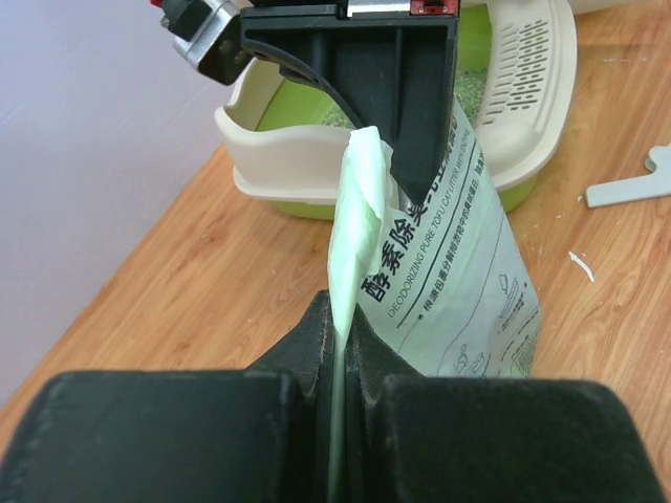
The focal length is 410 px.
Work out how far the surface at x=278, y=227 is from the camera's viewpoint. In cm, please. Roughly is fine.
54 centimeters
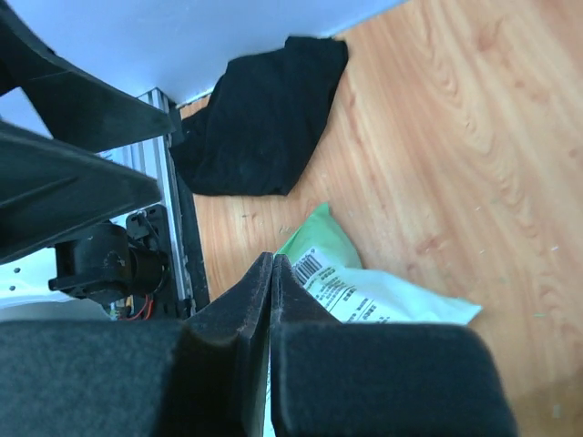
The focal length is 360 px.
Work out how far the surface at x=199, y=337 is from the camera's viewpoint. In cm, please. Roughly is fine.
4 centimeters
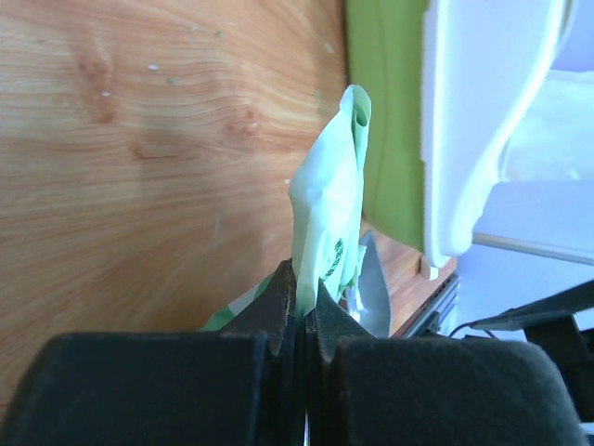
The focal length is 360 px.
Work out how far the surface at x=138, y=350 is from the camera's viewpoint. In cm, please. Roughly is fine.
3 centimeters
